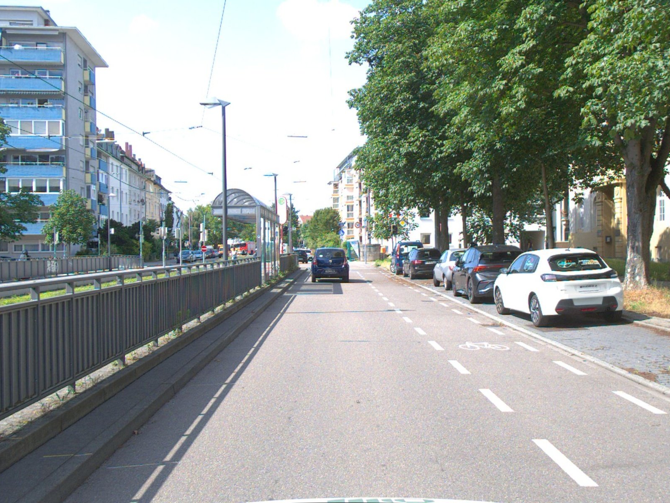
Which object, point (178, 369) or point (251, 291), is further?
point (251, 291)

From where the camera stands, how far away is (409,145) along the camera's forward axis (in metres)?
29.3

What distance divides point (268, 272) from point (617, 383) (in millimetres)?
17375

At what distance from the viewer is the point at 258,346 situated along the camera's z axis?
10.8m

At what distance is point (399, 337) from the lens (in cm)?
1193

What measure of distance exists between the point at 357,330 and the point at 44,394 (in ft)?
26.6

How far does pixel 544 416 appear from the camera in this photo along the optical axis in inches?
248

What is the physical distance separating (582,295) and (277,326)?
5926 mm

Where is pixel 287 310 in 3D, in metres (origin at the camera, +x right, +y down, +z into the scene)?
(-1.20, 1.40, 16.93)

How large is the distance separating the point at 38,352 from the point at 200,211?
6398 cm

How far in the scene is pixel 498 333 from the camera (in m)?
12.7

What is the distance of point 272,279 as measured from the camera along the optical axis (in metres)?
25.4

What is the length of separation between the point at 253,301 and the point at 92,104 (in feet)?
213

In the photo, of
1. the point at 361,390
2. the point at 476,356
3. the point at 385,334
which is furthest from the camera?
the point at 385,334

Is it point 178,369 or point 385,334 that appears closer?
point 178,369

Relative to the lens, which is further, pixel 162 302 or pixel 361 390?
pixel 162 302

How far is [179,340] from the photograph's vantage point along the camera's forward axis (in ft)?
30.9

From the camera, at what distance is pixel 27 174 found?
67.1 m

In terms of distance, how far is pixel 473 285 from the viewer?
18761mm

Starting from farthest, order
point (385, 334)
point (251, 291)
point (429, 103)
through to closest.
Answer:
point (429, 103), point (251, 291), point (385, 334)

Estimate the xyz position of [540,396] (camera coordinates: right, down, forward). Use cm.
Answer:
(217, 145, 709)

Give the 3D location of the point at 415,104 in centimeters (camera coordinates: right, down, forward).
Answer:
(344, -603, 2896)

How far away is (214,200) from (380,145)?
11.0 metres
